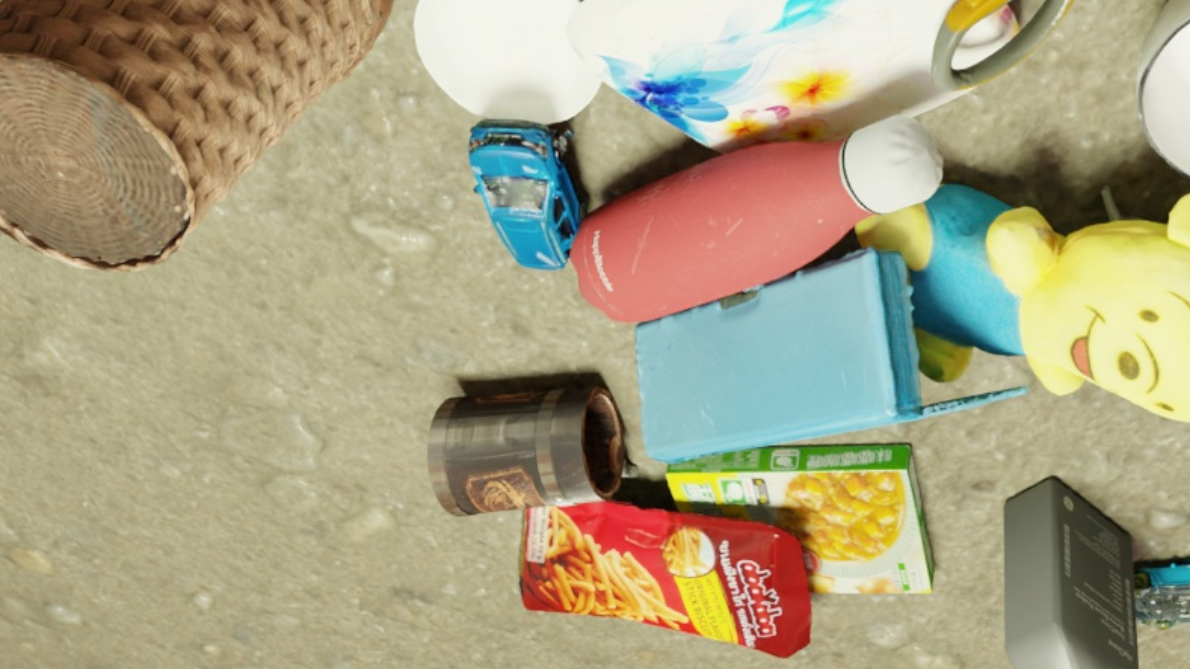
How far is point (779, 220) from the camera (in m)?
0.699
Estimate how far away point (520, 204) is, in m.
0.768
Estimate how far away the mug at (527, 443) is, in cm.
93.9
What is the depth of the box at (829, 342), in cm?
80.5
